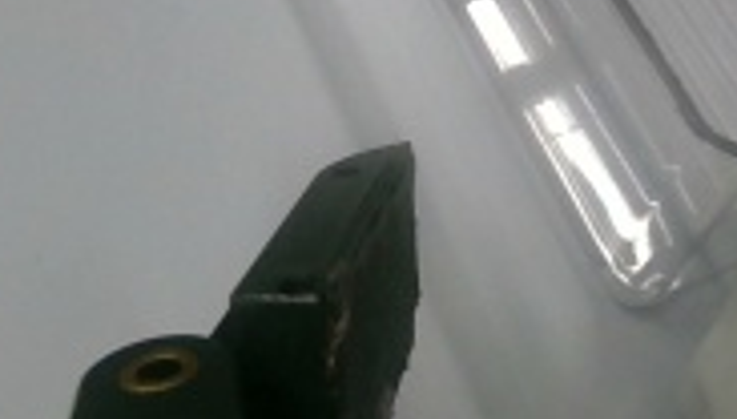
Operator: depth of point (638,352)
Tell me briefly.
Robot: It's about 193 millimetres away.
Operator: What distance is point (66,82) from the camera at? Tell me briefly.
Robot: Approximately 229 millimetres.
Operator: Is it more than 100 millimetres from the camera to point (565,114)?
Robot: yes
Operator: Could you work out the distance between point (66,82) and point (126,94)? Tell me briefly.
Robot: roughly 15 millimetres
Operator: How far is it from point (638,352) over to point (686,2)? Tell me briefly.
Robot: It's about 104 millimetres.
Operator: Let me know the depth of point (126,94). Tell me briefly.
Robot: Its depth is about 227 millimetres.
